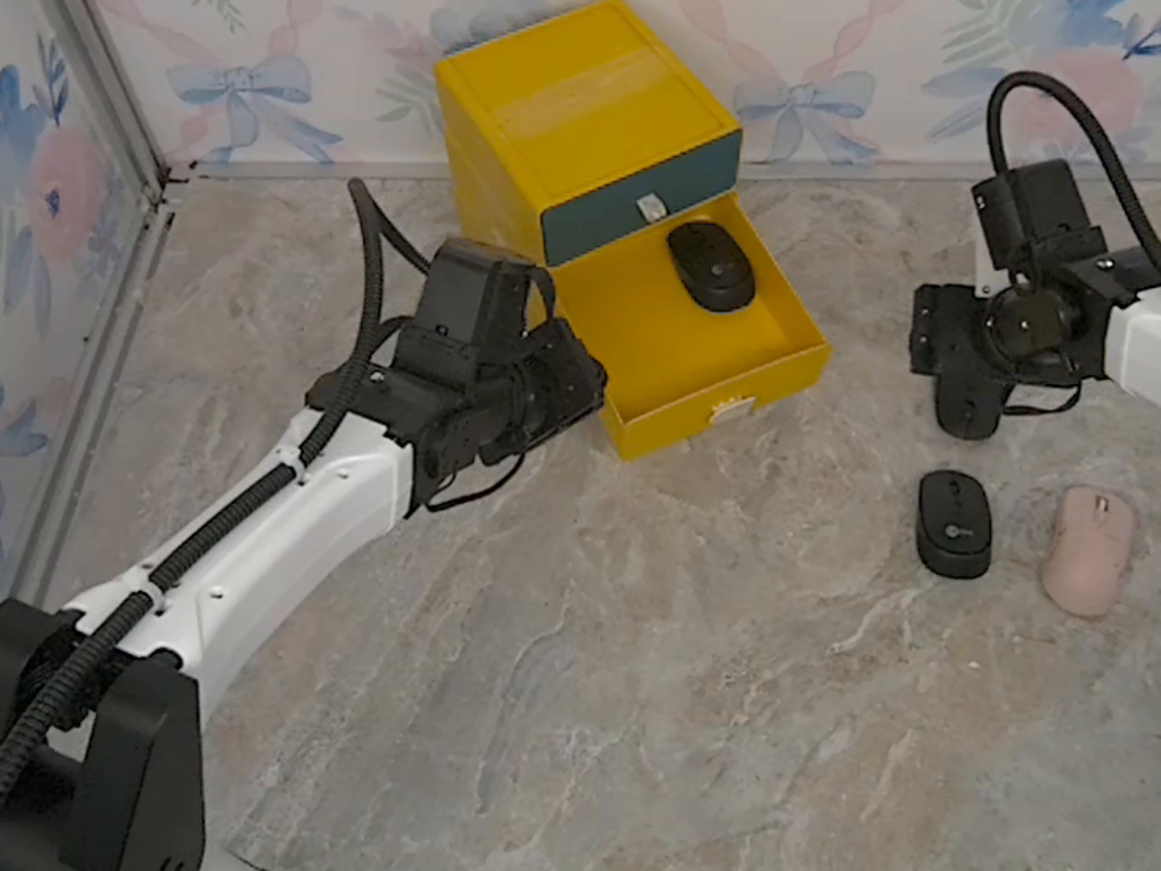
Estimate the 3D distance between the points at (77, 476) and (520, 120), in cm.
50.4
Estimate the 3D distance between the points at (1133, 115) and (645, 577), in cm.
71.8
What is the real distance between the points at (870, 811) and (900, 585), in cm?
18.1
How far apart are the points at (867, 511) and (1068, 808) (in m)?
0.27
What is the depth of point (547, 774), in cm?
85.5
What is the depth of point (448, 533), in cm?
97.4
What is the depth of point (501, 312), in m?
0.69
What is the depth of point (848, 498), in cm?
100.1
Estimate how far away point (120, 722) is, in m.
0.43
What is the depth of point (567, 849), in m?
0.82
